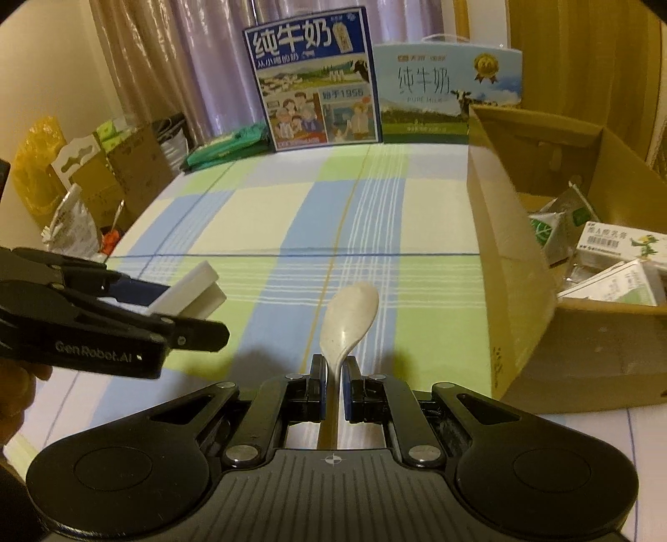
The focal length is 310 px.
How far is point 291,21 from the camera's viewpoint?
0.39m

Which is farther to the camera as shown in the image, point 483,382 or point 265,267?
point 265,267

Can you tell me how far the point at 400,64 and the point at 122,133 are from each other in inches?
50.32

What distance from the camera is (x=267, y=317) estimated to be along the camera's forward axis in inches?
12.16

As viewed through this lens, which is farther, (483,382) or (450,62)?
(450,62)

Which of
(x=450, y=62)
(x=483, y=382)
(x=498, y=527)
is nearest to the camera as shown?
(x=498, y=527)

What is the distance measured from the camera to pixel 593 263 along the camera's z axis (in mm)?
226

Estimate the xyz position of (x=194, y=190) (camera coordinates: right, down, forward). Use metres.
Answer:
(-0.270, -0.194, 0.553)

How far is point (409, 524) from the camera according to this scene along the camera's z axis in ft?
0.12

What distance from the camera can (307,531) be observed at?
0.04 m

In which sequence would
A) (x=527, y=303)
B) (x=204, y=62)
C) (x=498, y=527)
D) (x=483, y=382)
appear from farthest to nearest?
(x=204, y=62) > (x=483, y=382) > (x=527, y=303) > (x=498, y=527)

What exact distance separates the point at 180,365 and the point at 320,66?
0.52 metres

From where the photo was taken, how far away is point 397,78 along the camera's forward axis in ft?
1.47

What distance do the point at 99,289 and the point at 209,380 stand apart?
13.4 cm

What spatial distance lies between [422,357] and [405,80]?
46.7 centimetres

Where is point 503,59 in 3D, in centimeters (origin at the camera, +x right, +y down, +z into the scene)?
(29.5, -39.3, 36.5)

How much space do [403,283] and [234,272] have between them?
198 mm

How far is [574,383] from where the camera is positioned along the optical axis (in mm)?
148

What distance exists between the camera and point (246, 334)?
297mm

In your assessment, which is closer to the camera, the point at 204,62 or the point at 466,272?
the point at 466,272

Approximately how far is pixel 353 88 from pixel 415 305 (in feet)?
1.39

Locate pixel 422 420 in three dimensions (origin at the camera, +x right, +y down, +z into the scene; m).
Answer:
(0.022, 0.032, 0.068)

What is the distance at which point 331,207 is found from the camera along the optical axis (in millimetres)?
424
